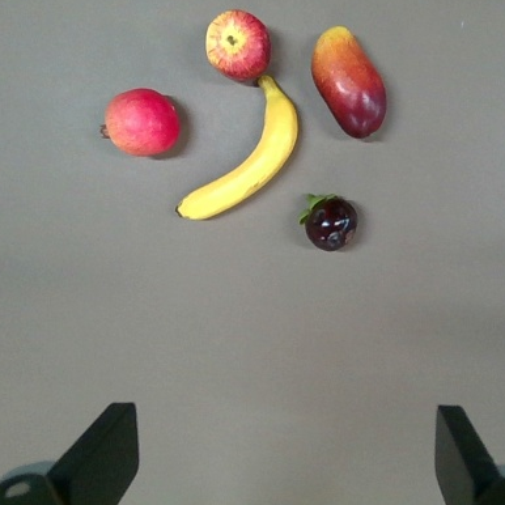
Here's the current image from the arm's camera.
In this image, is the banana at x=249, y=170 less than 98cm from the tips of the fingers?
yes
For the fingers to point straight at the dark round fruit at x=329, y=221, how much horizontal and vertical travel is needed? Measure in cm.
Approximately 2.1cm right and 4.7cm up.
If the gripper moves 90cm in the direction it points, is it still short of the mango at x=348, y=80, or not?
no
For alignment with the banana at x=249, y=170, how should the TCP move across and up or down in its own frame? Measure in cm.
Move the gripper 6.8cm left and 10.4cm up.
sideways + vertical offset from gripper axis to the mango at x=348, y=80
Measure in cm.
Slide 4.2cm right and 19.6cm up.
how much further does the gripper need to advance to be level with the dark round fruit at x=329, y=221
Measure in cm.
Roughly 39.7cm ahead of the tips.
